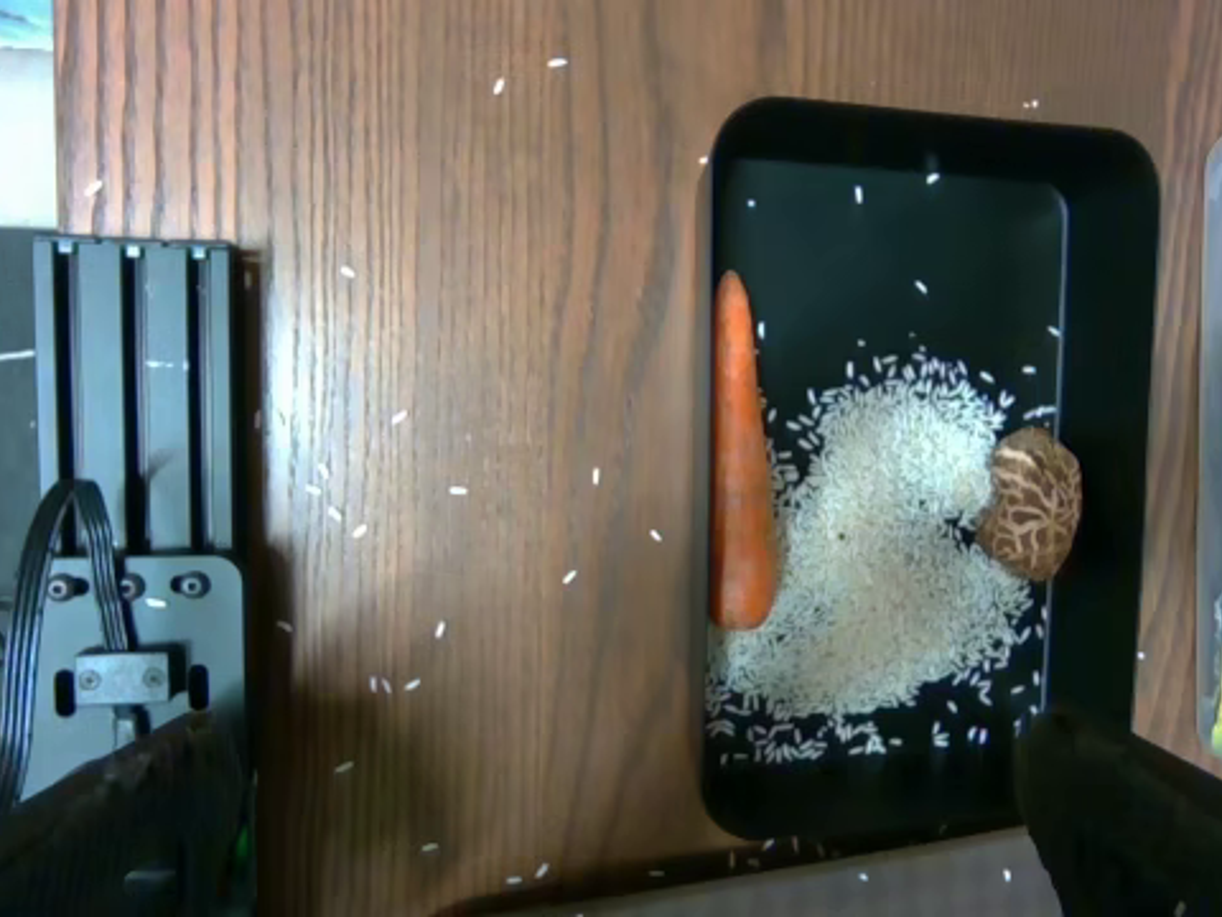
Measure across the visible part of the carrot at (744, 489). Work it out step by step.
True span: about 12.6 cm
Opposite edges: (743, 628), (746, 294)
Span in pixels = sqrt((746 - 743)^2 + (628 - 294)^2) = 334 px
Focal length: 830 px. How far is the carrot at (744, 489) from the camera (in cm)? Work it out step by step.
Distance from the camera = focal length * true span / span in pixels = 830 * 12.6 / 334 = 31.3 cm
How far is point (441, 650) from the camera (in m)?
0.317
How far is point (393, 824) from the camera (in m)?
0.319
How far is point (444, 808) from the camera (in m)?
0.322
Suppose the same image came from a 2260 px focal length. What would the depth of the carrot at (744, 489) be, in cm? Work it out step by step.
Distance from the camera = focal length * true span / span in pixels = 2260 * 12.6 / 334 = 85.3 cm
